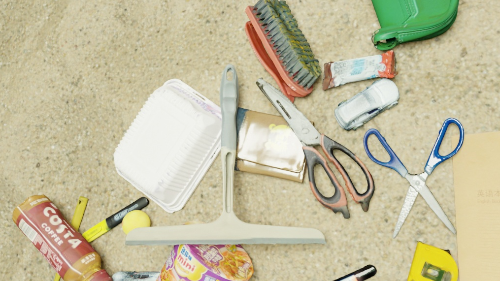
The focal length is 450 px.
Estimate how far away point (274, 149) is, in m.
0.616
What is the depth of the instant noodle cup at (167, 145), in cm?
65.7
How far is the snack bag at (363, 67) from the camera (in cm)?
60.9
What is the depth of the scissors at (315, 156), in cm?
59.9
